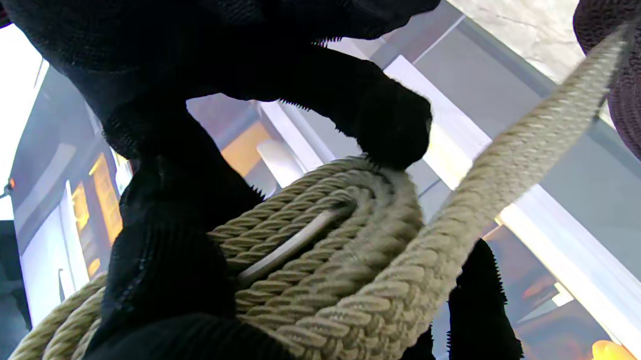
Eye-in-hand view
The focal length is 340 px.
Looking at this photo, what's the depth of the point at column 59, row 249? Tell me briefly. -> 82.4 centimeters.
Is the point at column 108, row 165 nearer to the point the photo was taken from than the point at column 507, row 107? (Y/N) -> N
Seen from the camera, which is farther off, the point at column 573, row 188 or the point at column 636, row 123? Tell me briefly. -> The point at column 573, row 188, I'd say.
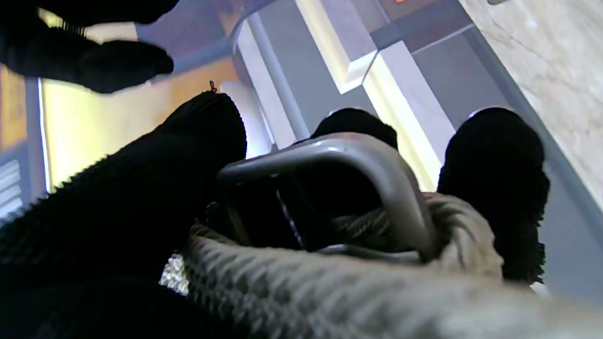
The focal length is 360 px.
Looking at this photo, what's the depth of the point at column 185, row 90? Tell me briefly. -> 52.2 centimeters.
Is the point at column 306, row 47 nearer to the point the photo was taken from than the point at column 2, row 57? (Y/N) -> N
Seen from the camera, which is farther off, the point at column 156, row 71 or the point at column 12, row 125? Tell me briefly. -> The point at column 12, row 125, I'd say.
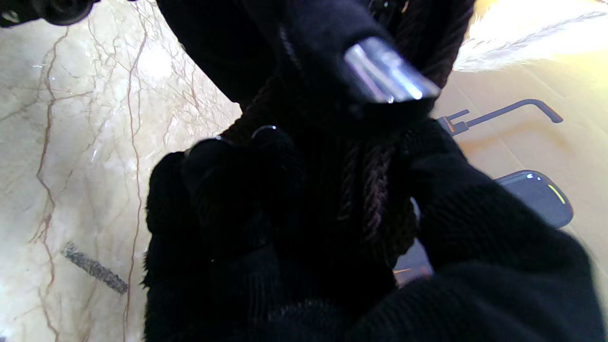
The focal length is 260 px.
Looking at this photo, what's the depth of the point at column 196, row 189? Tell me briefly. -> 7.2 centimeters.
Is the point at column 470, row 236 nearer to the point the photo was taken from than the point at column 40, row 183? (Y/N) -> Y
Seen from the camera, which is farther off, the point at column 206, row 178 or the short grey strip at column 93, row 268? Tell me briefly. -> The short grey strip at column 93, row 268, I'd say.
